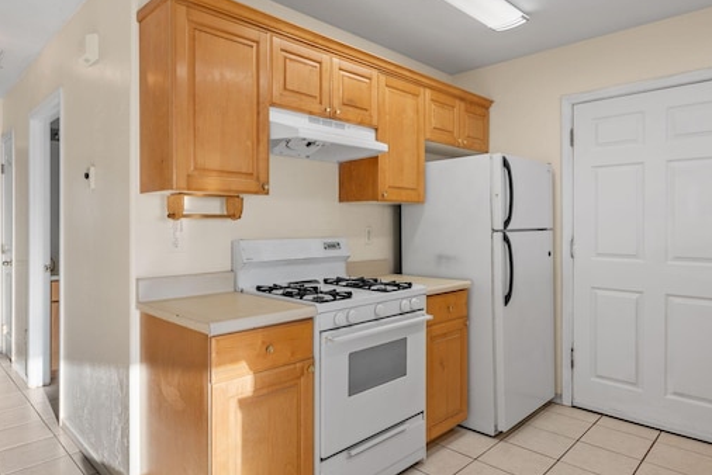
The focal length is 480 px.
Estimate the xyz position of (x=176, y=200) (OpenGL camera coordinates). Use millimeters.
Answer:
(-797, 166, -2070)

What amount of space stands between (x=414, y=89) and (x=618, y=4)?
1.22m

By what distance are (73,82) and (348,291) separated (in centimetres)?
196

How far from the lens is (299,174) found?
2.80 metres

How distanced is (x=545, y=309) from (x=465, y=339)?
29.2 inches

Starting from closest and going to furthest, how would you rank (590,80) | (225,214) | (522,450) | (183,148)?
1. (183,148)
2. (225,214)
3. (522,450)
4. (590,80)

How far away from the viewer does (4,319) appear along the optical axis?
434 cm

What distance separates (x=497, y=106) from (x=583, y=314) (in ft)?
5.45

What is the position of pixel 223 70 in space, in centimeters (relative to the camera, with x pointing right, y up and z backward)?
(-57, 72, -201)

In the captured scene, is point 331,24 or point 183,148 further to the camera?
point 331,24

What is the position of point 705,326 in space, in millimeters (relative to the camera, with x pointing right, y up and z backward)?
(2035, -520, -2893)

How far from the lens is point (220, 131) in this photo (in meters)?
2.01

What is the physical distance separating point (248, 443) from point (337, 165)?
5.93ft

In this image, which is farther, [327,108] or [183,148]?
[327,108]

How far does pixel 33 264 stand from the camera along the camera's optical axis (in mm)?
3417

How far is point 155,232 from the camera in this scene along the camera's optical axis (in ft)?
6.95

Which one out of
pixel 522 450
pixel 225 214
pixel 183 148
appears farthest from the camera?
pixel 522 450

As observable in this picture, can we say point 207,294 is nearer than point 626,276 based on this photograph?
Yes

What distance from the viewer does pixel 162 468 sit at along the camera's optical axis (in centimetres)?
194

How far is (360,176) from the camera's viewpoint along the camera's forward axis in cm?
292

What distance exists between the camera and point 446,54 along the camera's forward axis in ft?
11.5

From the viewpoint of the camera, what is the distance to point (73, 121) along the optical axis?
2.60m

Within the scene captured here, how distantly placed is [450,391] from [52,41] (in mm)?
3296
